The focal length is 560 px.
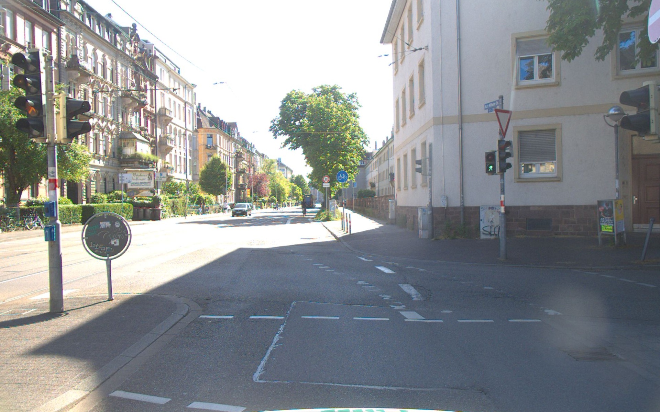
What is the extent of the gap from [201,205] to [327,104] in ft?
91.6

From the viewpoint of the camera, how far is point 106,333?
650 centimetres

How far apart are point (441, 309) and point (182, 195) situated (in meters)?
57.9

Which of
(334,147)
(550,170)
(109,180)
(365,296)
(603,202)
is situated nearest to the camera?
(365,296)

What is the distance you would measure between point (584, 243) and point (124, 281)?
12.6m

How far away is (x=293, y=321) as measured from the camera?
24.0ft

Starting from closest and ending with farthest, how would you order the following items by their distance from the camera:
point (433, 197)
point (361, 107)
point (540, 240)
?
1. point (540, 240)
2. point (433, 197)
3. point (361, 107)

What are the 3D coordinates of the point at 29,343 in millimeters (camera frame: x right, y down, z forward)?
(-3299, 1445, 5982)

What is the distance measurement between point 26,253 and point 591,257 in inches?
682

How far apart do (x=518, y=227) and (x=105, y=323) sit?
14.9 meters

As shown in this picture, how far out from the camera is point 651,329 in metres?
6.68

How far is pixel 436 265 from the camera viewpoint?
13.8 m

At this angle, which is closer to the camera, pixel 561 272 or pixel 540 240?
pixel 561 272

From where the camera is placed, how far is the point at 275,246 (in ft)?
63.7

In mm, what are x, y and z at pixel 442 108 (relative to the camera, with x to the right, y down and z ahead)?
(3762, -3171, 19570)

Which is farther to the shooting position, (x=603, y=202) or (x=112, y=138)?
(x=112, y=138)

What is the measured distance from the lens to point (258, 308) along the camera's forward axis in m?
8.07

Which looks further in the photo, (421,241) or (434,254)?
(421,241)

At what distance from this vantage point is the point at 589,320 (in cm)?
724

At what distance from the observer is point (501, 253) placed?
15477mm

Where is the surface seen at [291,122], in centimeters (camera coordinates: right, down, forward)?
(-449, -778, 5661)

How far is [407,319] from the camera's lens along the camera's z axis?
24.1 ft

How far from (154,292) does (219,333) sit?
10.5ft
